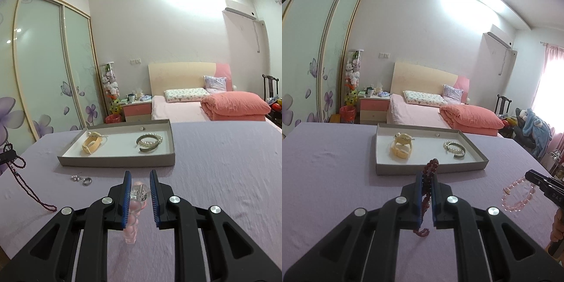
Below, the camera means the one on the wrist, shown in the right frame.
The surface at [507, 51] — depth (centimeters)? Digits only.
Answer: 225.1
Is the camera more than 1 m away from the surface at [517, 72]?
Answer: yes
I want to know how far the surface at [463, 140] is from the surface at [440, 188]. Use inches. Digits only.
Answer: 17.9
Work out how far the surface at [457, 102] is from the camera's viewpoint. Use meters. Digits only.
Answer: 2.306
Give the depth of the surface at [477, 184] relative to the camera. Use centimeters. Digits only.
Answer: 33.2
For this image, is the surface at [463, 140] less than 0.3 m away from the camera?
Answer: no
